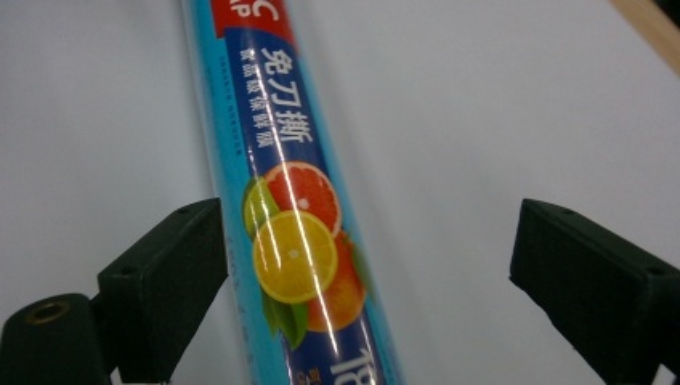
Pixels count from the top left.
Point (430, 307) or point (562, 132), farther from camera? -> Point (562, 132)
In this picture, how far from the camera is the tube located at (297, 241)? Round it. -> 13cm
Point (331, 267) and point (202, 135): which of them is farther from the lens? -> Point (202, 135)
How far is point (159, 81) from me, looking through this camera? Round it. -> 21cm
